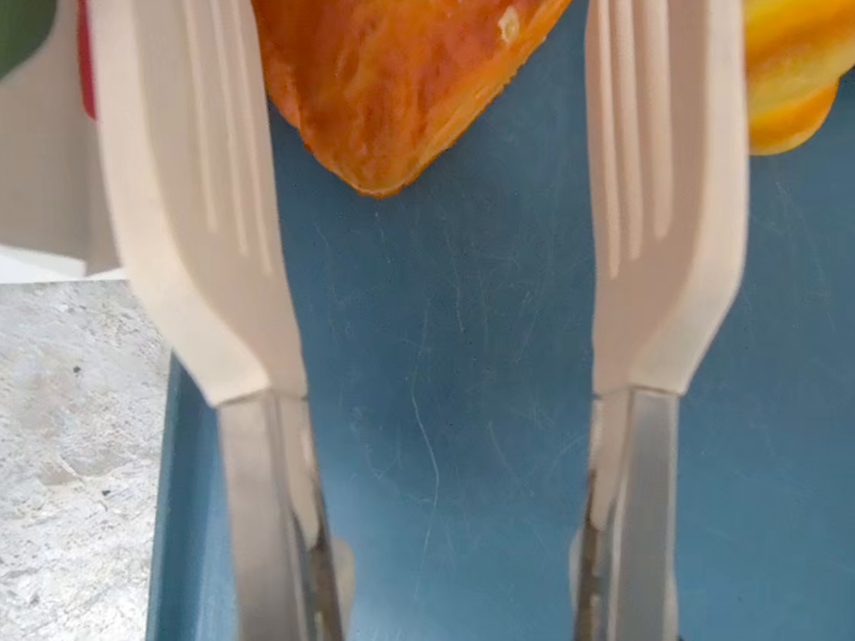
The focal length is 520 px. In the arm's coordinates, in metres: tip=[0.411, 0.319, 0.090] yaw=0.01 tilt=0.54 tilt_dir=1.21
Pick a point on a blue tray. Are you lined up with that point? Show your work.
Blue tray: at (444, 278)
Spot straight below the gripper: (405, 500)
Offset right in the picture ≈ 0.011 m
Offset up in the picture ≈ 0.062 m
Picture right, in the arm's axes = (cos(yaw), sin(yaw)) = (cos(0.01), sin(0.01)) = (1.000, 0.010)
Picture up, in the arm's axes = (-sin(yaw), cos(yaw)) = (-0.010, 1.000)
Move = offset right × picture right + offset up × picture up = 0.011 × (1.000, 0.010) + 0.062 × (-0.010, 1.000) = (0.010, 0.062) m
New position = tip + move = (0.411, 0.319) + (0.010, 0.062) = (0.421, 0.381) m
Distance to move = √(0.010² + 0.062²) = 0.063 m
Lined up (within 0.02 m)? 0.063 ≥ 0.02, so no
